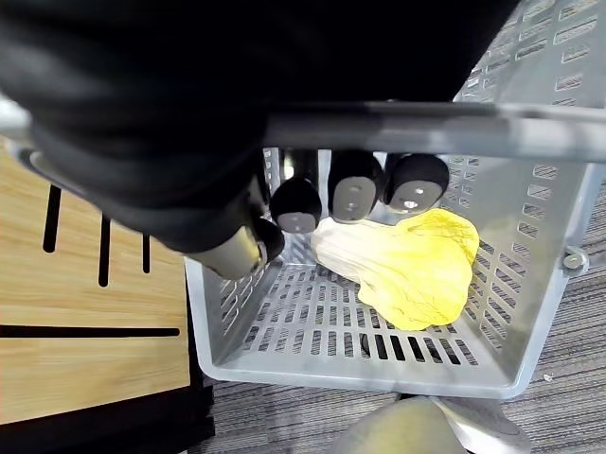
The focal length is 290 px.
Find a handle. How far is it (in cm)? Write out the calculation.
Pixel: (425, 128)
Edge pixels: (435, 152), (437, 103)
Size in the image = √((437 - 435)² + (152 - 103)²) = 49 px
Real size ≈ 1.1 cm
Distance = focal length · real size / size in the image = 290 · 1.1 / 49 = 6.5 cm
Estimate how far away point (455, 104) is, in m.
0.068
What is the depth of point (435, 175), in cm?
8.1
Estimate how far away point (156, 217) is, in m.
0.061
